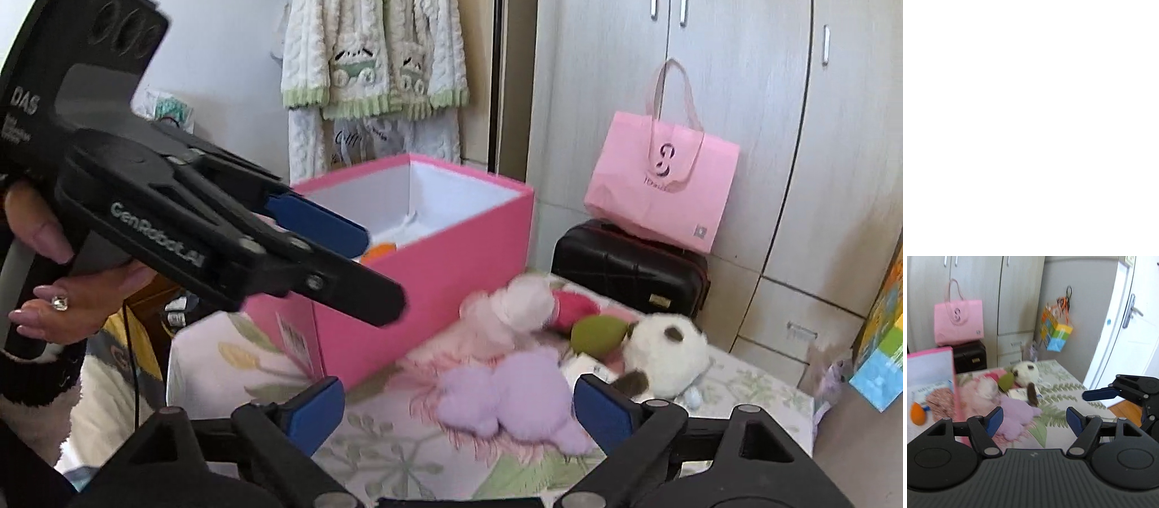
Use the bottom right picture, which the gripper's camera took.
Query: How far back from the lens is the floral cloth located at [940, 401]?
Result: ~0.256 meters
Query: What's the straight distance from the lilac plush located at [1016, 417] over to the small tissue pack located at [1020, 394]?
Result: ~0.084 meters
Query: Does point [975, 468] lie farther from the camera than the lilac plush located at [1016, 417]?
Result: No
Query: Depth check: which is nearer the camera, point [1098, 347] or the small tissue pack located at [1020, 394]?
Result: The small tissue pack located at [1020, 394]
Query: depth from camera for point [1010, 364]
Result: ~1.322 meters
